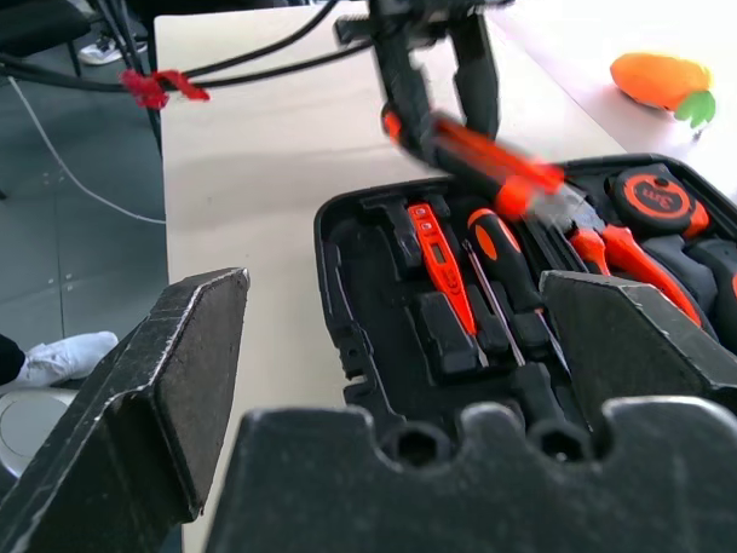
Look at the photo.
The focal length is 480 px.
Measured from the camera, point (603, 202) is 0.328 m away.
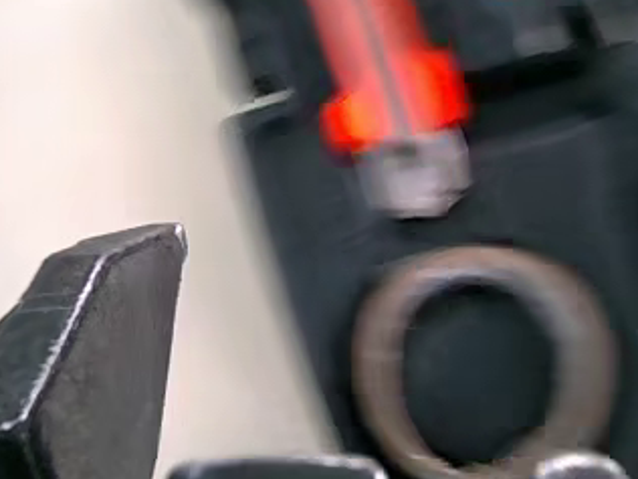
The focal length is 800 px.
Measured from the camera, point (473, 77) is 0.185 m away.
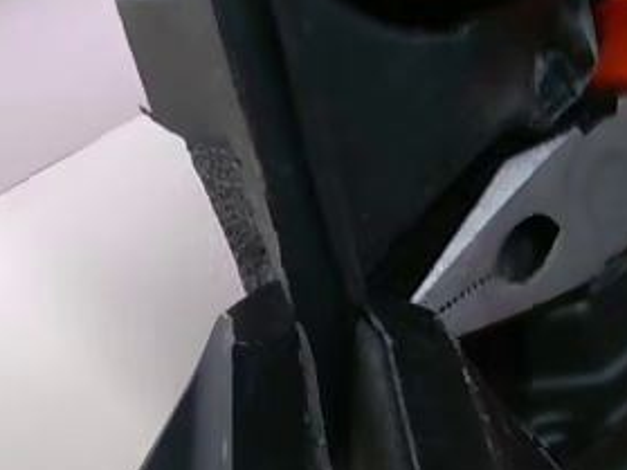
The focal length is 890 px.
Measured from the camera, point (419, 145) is 0.105 m away.
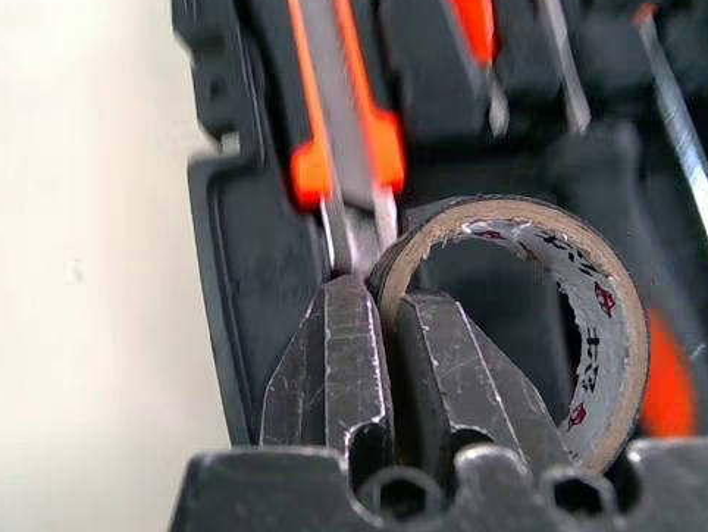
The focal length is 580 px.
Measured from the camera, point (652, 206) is 0.147 m away.
